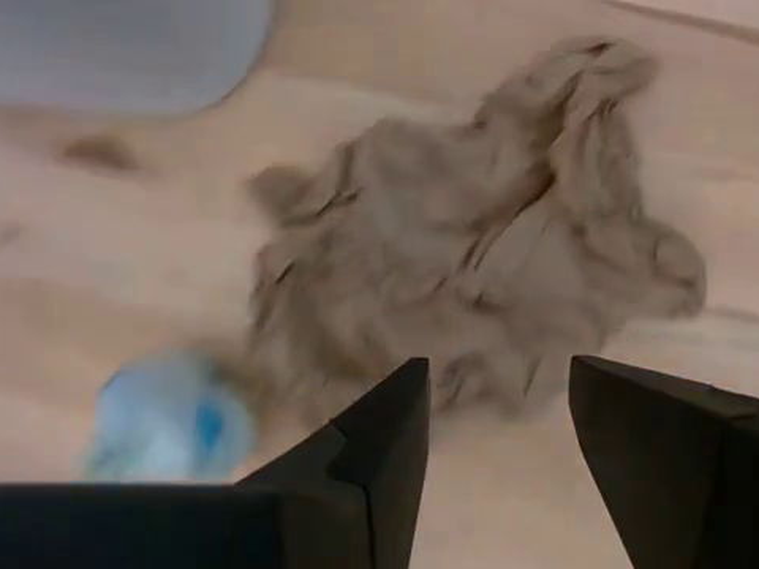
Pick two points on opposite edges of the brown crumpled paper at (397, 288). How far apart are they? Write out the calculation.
True size ≈ 14.1 cm
Opposite edges: (245, 354), (639, 185)
Size in the image = sqrt((639 - 245)^2 + (354 - 185)^2) = 429 px
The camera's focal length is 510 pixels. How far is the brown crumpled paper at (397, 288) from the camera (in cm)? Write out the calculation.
Depth = focal length * true size / size in the image = 510 * 14.1 / 429 = 16.8 cm
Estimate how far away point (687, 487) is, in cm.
6.2
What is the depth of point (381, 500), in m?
0.070
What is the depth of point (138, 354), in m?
0.178
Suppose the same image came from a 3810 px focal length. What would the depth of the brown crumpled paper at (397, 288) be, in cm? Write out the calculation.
Depth = focal length * true size / size in the image = 3810 * 14.1 / 429 = 125.2 cm
